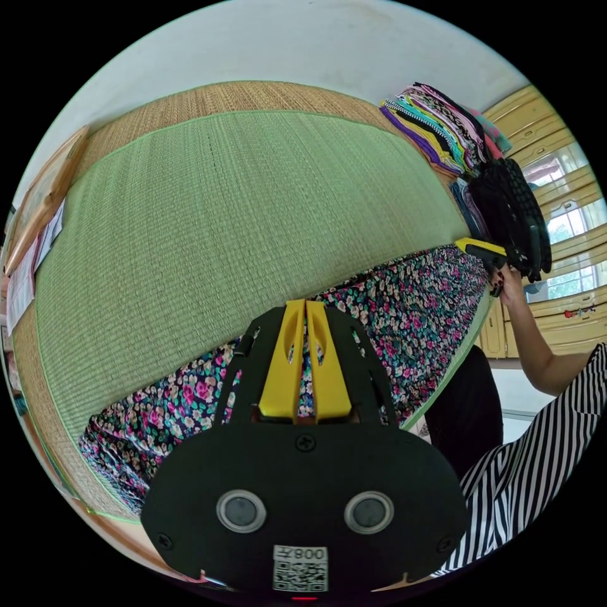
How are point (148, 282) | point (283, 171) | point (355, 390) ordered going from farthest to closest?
point (283, 171) → point (148, 282) → point (355, 390)

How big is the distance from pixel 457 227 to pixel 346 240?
47.7cm

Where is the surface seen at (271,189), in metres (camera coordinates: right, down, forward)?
(-0.049, -0.170, 0.218)

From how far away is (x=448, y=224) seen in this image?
1.270 ft

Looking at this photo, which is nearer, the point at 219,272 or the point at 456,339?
the point at 219,272

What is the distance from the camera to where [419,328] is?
0.870 feet

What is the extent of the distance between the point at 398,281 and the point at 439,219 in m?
0.314

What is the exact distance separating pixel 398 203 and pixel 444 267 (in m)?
0.175

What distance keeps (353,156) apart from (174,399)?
50.6cm

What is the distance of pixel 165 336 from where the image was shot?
0.524 ft

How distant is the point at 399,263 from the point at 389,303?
8.0 cm

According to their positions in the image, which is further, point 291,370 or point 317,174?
point 317,174

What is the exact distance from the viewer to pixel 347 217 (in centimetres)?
25.8

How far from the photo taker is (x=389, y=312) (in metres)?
0.250

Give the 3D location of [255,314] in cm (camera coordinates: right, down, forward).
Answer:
(-5.8, 0.6, 19.6)

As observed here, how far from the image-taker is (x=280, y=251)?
0.214 m

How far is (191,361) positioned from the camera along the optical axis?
0.540 feet

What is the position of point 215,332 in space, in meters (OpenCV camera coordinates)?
(-0.099, 0.025, 0.180)

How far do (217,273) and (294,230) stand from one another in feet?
0.371

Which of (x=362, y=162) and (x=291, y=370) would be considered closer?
(x=291, y=370)

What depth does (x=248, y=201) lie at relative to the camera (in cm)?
20.5

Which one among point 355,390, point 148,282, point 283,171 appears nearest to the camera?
point 355,390

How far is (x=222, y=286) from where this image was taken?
187 mm
